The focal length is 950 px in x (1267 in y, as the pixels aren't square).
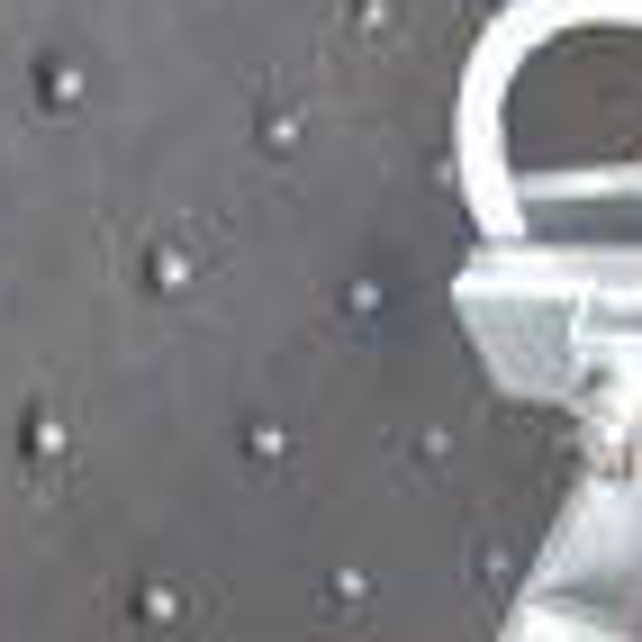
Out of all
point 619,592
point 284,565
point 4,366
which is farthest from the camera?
point 619,592

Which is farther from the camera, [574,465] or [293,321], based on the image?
[574,465]

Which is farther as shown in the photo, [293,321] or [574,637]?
[574,637]

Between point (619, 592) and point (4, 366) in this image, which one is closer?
point (4, 366)

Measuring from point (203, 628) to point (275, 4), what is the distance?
0.071m

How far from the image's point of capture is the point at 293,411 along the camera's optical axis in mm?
145

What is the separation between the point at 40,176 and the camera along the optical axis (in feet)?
0.393

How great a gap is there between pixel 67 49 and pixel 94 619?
0.058m

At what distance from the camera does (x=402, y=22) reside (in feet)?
0.518

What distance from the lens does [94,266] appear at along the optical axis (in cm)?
12.5

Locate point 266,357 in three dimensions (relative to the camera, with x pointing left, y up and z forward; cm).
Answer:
(0.8, -0.4, 14.2)

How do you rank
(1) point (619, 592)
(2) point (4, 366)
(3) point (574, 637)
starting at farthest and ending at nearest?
1. (1) point (619, 592)
2. (3) point (574, 637)
3. (2) point (4, 366)

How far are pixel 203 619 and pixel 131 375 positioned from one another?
0.097 ft

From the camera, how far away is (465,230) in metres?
0.167

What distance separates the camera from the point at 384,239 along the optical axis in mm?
156

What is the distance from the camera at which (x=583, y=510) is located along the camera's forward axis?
0.603 feet

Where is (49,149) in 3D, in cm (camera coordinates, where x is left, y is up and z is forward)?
(3.6, 1.7, 12.0)

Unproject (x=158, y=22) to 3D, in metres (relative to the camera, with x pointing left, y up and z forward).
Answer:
(0.023, 0.032, 0.130)

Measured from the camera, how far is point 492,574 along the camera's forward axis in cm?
17.5

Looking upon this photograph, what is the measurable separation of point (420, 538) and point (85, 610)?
6.1 centimetres

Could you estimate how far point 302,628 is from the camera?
0.480 ft

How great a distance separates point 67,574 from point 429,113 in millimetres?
84
